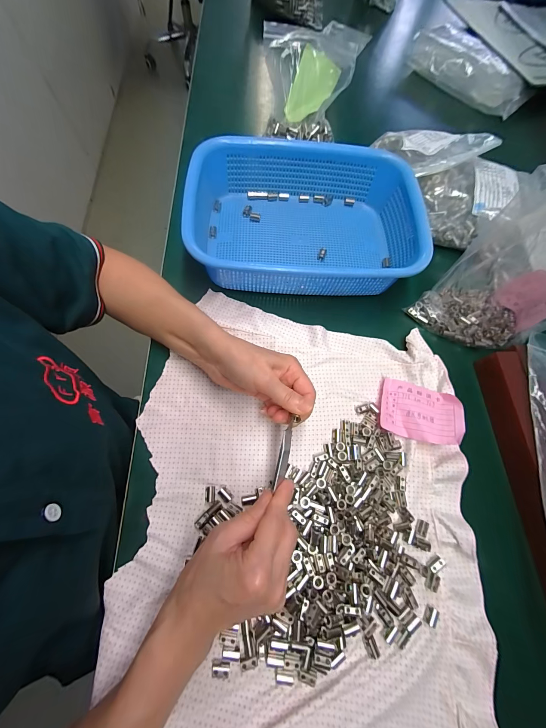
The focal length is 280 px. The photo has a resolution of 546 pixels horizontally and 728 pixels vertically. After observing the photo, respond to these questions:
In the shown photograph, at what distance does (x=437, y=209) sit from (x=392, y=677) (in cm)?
54.3

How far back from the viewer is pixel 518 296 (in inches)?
13.66

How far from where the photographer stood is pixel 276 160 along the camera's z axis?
0.388 meters

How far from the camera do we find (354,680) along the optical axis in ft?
0.769

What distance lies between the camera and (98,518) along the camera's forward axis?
20.9 cm

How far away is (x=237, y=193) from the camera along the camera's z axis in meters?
0.421

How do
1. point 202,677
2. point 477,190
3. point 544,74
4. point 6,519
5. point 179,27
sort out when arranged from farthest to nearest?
point 179,27
point 544,74
point 477,190
point 202,677
point 6,519

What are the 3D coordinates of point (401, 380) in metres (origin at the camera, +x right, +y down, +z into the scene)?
(0.154, 0.020, 0.338)

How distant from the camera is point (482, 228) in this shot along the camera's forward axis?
395 millimetres

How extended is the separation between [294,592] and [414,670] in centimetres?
12.3

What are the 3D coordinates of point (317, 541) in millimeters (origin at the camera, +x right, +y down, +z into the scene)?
(42, 167, 265)

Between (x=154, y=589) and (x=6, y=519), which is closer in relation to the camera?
(x=6, y=519)

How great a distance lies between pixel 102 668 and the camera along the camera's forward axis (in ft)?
0.760

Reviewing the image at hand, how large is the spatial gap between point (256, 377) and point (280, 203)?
0.314m

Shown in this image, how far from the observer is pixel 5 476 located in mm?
155

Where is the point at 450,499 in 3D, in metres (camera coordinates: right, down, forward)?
(0.187, 0.143, 0.298)

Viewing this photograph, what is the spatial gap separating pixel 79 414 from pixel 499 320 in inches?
18.63

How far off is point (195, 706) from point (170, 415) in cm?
23.9

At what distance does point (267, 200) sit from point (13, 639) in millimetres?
506

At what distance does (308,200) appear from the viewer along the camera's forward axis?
42.9cm

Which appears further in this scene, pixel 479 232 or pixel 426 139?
pixel 426 139

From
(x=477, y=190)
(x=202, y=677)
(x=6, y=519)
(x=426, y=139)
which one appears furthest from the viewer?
(x=426, y=139)

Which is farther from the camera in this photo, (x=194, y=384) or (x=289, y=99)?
(x=289, y=99)
